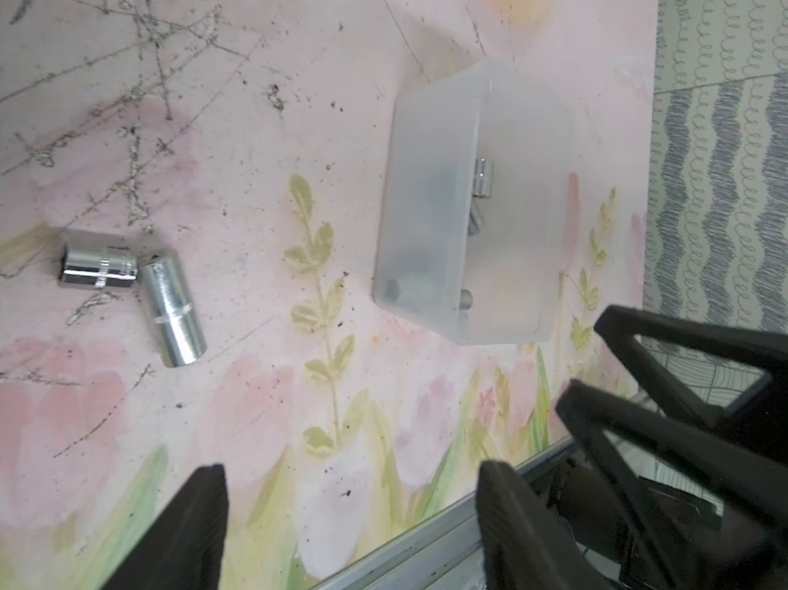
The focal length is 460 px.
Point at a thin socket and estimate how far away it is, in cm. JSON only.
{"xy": [161, 269], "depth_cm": 19.4}
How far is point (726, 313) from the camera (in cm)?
61.6
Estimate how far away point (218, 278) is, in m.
0.230
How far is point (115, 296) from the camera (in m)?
0.201
